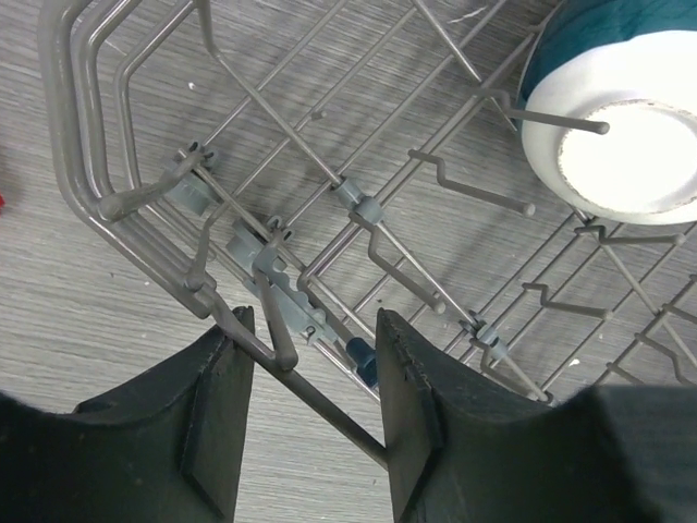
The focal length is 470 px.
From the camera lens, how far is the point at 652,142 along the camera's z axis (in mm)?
178

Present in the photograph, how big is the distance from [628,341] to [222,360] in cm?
34.1

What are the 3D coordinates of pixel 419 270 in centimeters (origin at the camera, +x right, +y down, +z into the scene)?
(4.3, 0.6, 29.2)

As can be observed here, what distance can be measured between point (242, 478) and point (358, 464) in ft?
0.251

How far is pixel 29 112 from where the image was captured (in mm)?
220

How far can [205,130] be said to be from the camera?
0.244m

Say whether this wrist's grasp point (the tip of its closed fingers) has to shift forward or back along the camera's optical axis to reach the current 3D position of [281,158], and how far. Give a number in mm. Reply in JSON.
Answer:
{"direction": "forward", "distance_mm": 109}

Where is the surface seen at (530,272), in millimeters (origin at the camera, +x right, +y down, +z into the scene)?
(119, 8, 316)

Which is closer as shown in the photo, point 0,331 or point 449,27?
point 0,331

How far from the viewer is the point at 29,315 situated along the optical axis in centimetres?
23.8

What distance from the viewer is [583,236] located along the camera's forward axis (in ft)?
1.052

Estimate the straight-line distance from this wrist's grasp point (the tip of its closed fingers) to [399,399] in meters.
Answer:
0.050

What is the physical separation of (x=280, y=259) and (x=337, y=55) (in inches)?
4.56

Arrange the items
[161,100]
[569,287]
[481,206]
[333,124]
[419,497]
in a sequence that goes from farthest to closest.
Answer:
[569,287], [481,206], [333,124], [161,100], [419,497]

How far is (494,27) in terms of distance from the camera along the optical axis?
0.275 m

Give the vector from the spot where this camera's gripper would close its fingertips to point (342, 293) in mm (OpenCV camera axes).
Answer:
(7, 0, 134)

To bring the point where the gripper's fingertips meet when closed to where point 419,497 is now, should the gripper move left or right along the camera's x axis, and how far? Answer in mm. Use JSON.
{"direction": "right", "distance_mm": 24}

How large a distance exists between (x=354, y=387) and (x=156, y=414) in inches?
9.55

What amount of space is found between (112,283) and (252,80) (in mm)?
132

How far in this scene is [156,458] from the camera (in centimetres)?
6.1

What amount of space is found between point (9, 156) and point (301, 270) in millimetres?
159

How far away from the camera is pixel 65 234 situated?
9.27 inches

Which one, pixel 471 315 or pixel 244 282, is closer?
pixel 244 282

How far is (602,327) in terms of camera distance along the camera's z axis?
339 millimetres

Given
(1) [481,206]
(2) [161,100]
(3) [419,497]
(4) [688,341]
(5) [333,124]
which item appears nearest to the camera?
(3) [419,497]

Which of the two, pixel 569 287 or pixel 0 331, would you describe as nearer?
pixel 0 331

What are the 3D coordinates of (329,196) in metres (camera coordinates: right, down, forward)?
(-0.011, -0.037, 0.269)
